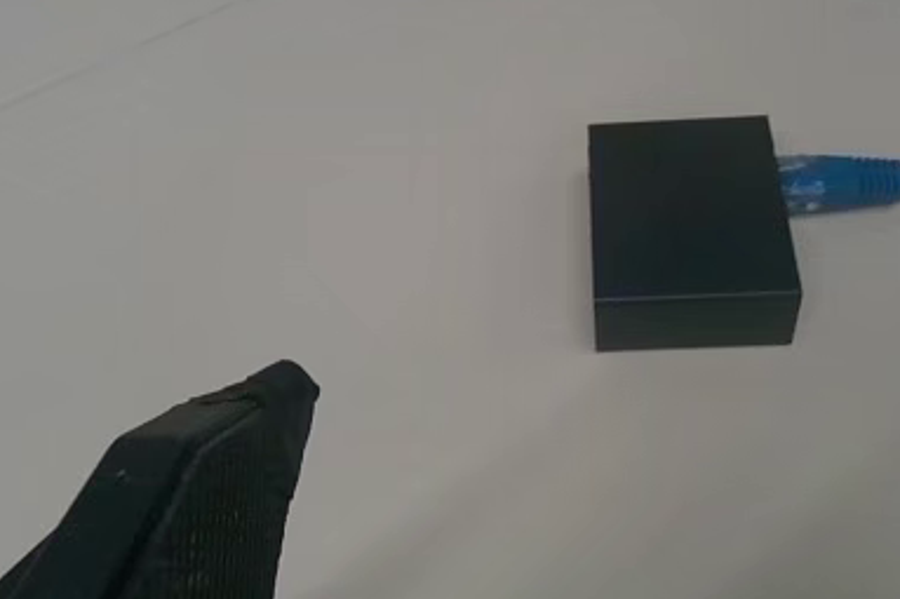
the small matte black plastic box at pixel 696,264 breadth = 4.1 cm
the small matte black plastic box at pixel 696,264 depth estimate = 19.4 cm
